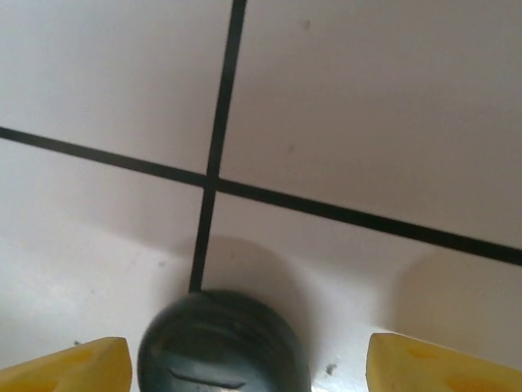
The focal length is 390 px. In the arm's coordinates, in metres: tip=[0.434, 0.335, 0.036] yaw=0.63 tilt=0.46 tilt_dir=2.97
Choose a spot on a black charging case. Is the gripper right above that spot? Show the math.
Black charging case: at (225, 365)
Going straight down, the gripper lands at: (250, 351)
Gap right in the picture ≈ -0.007 m
Gap up in the picture ≈ -0.004 m
Picture right, in the arm's axes = (cos(yaw), sin(yaw)) = (cos(0.63), sin(0.63)) = (0.808, 0.589)
Picture up, in the arm's axes = (-sin(yaw), cos(yaw)) = (-0.589, 0.808)
Move = gap right · picture right + gap up · picture up = -0.007 · (0.808, 0.589) + (-0.004) · (-0.589, 0.808) = (-0.003, -0.007) m
Goal = tip + move = (0.434, 0.335) + (-0.003, -0.007) = (0.431, 0.328) m
Distance to move = √((-0.003)² + (-0.007)²) = 0.008 m
Lined up (within 0.02 m)? 0.008 < 0.02, so yes
